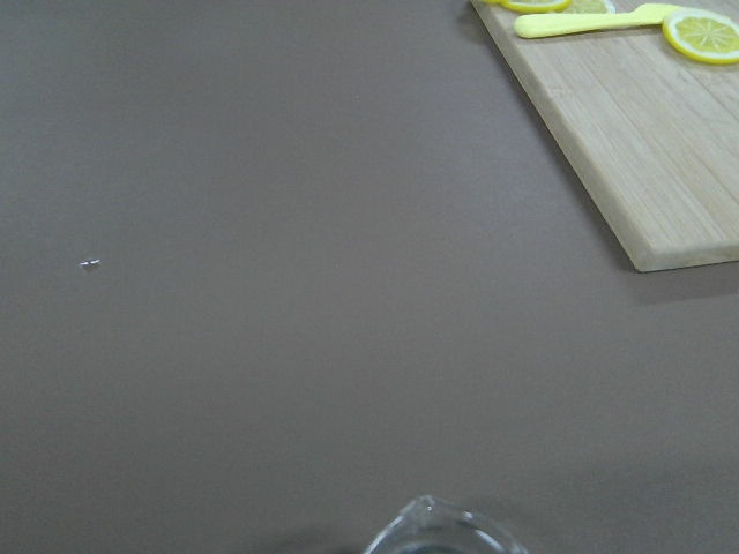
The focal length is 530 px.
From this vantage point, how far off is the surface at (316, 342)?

248 millimetres

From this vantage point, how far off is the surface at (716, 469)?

210 millimetres

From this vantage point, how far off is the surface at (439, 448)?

216 millimetres

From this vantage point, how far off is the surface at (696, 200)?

285 millimetres

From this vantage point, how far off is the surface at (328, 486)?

206 millimetres

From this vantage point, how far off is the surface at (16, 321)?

256 millimetres

